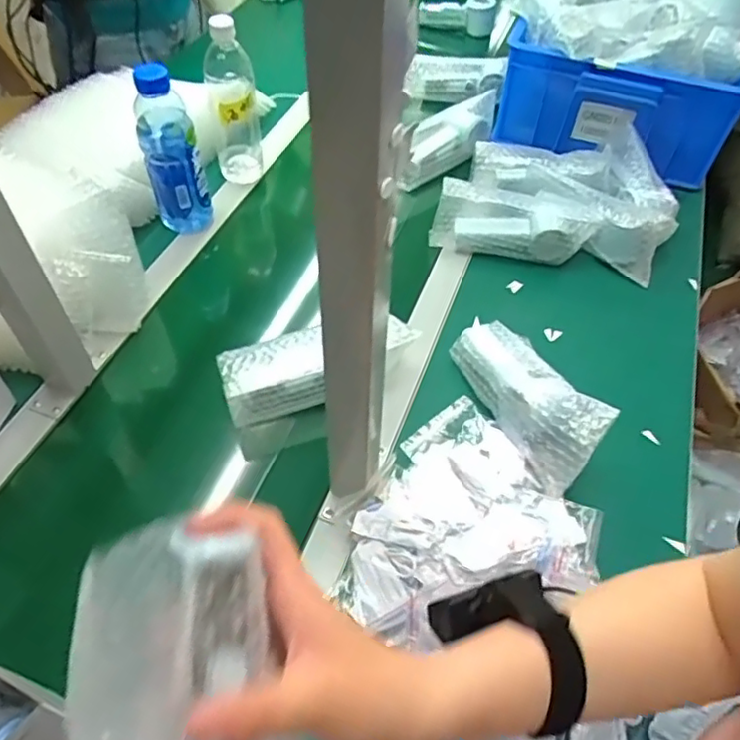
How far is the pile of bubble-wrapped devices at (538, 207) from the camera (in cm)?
87.2
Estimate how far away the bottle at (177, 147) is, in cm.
79.0
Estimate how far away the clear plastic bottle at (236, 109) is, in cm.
86.7
